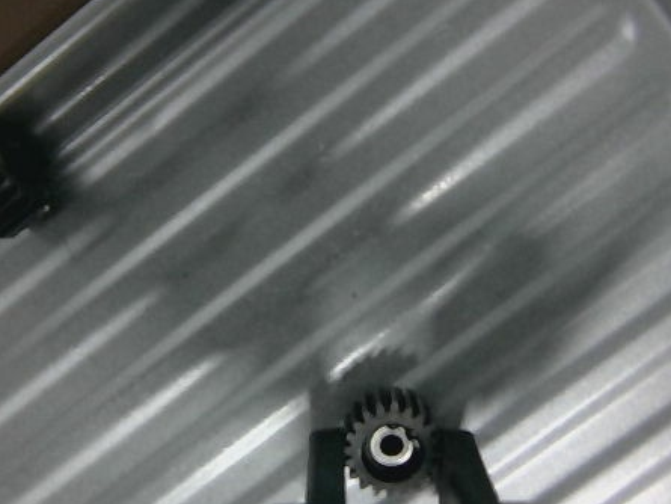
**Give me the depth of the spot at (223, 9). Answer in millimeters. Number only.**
153

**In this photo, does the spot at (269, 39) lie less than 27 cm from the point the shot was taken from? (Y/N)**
Y

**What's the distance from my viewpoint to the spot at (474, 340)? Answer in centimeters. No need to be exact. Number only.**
16

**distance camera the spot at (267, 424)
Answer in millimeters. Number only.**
162

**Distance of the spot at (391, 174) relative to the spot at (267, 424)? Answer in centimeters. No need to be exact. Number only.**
6

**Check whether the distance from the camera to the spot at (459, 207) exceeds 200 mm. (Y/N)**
N

